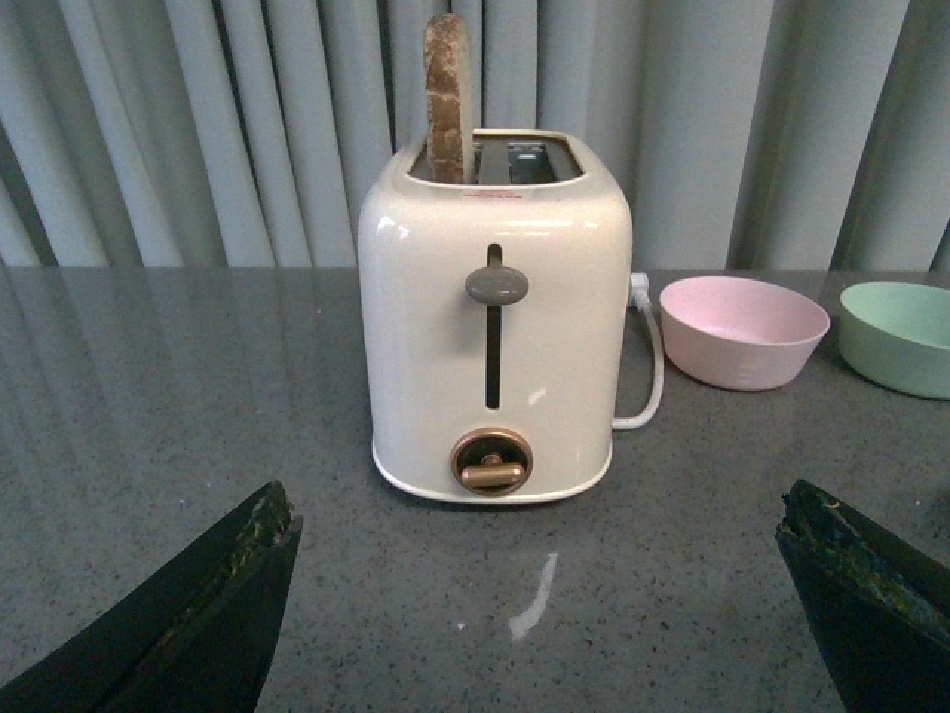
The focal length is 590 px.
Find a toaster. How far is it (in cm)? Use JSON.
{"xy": [496, 275], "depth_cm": 22.1}
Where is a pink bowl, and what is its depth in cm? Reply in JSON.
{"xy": [710, 345], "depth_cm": 40.0}
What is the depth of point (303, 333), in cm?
49.5
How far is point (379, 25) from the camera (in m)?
0.507
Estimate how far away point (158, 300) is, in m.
0.554
